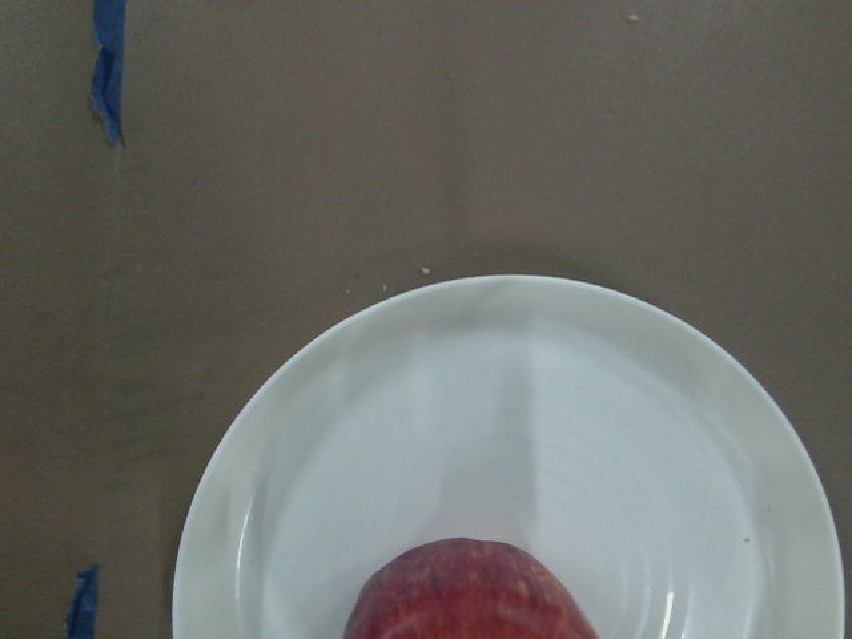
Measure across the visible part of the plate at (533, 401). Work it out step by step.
Real size ≈ 16.7 cm
Edges: (212, 457), (808, 457)
Size in pixels = 808 - 212 = 596 px
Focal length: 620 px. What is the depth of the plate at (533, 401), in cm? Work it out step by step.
Depth = focal length × real size / size in pixels = 620 × 16.7 / 596 = 17.4 cm
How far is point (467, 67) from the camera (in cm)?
19.0
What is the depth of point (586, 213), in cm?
19.1
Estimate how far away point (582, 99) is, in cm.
19.1
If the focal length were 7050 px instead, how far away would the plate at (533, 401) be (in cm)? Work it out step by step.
Depth = focal length × real size / size in pixels = 7050 × 16.7 / 596 = 197.5 cm
